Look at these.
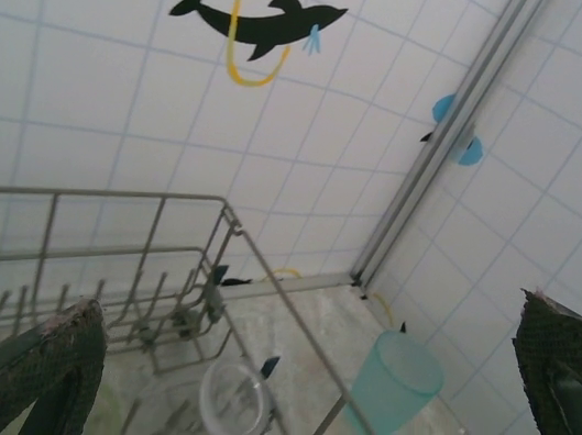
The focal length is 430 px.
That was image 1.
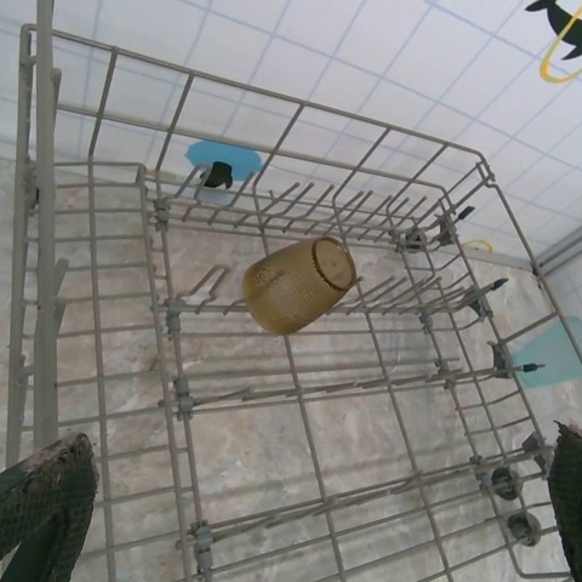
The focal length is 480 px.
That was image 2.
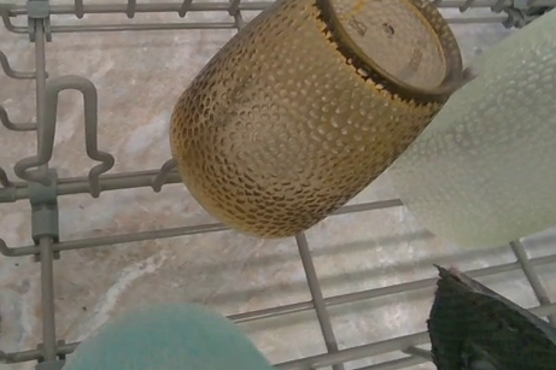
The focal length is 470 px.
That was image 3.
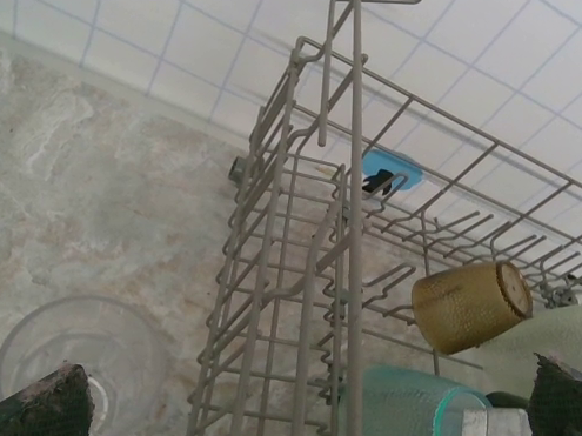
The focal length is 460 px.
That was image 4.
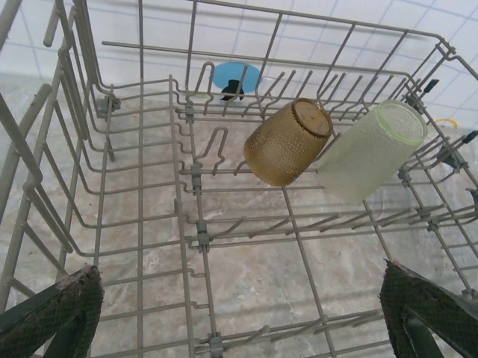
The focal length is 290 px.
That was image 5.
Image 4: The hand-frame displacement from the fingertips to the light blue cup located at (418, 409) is 7.2 cm right, 16.8 cm down and 14.1 cm forward.
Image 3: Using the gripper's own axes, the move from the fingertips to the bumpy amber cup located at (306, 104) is 2.5 cm right, 2.3 cm up and 4.7 cm forward.
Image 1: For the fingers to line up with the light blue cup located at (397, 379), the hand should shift 8.4 cm right.
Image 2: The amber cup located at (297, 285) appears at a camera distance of 37.0 cm.
